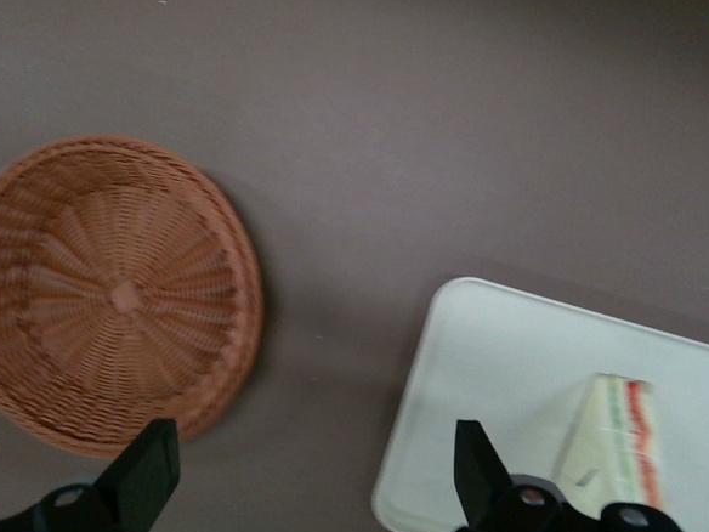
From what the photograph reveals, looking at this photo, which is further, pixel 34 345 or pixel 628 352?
pixel 34 345

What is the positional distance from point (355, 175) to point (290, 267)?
109 millimetres

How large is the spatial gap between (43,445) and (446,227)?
477 mm

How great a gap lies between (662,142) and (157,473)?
481 mm

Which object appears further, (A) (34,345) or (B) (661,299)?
(A) (34,345)

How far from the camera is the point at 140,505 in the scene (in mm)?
120

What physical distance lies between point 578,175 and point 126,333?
1.504 feet

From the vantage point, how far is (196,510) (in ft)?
1.593

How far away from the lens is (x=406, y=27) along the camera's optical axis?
1.446 feet

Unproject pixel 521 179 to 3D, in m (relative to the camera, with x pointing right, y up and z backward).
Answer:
(0.156, 0.081, -0.440)

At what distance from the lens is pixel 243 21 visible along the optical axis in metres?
0.452

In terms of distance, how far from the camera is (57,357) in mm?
473

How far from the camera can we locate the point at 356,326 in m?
0.460

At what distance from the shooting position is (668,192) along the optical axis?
0.431 m

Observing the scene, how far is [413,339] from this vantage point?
457 mm

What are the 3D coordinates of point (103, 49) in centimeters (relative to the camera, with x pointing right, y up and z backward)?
(-24.6, 21.3, -46.4)

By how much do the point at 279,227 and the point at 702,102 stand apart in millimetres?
403

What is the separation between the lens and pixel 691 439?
0.440m

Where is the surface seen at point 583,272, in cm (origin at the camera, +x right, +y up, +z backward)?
(21.5, -0.6, -44.1)

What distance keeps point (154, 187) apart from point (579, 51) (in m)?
0.416

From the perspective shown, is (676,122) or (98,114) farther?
(98,114)
